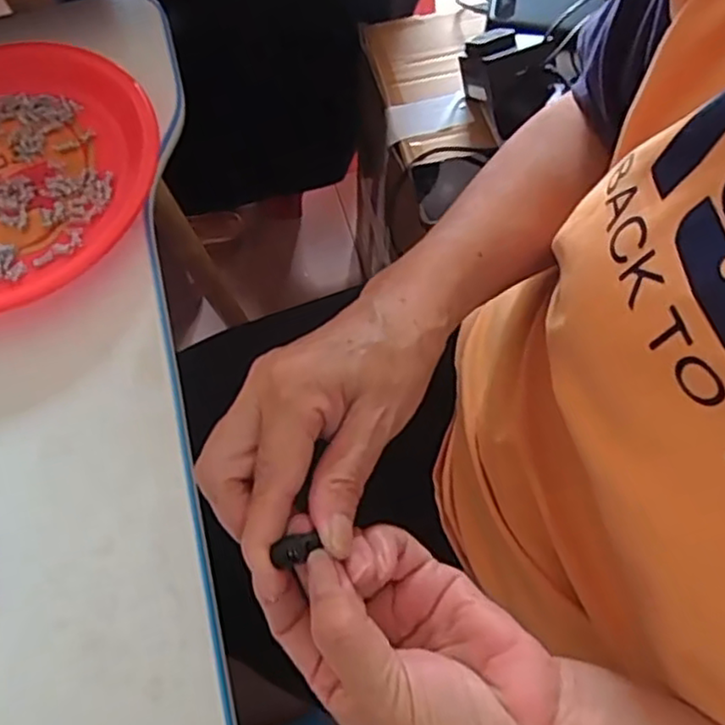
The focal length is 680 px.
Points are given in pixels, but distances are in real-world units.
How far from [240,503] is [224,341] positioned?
0.30 m

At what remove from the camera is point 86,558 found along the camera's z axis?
1.256 feet

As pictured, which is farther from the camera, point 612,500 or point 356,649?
point 612,500

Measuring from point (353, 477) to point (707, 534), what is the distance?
121 mm

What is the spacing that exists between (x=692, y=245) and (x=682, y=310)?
0.071ft

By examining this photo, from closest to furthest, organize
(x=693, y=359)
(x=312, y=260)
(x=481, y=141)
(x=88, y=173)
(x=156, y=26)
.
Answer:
(x=693, y=359) < (x=88, y=173) < (x=156, y=26) < (x=481, y=141) < (x=312, y=260)

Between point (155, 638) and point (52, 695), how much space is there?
5.7cm

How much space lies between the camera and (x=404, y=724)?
9.81 inches

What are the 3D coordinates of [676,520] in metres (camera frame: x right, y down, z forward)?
(0.108, 0.053, 0.255)

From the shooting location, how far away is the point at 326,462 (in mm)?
274

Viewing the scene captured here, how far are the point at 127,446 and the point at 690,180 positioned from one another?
322 mm

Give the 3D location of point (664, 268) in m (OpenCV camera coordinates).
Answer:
(0.102, -0.034, 0.241)

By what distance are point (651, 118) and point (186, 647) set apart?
346 mm

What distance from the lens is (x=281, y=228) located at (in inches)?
47.65

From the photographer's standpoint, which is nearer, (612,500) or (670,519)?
(670,519)

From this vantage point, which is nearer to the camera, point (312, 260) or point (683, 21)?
point (683, 21)

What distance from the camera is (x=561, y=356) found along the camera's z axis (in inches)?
11.89

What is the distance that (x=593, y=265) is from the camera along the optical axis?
277 millimetres

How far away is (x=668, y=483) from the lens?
10.05 inches

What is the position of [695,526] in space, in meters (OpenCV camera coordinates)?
(0.111, 0.053, 0.247)

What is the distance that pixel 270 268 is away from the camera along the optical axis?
1.19 metres

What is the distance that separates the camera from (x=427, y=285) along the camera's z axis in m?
0.31

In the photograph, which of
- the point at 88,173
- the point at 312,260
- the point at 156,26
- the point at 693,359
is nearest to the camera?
the point at 693,359
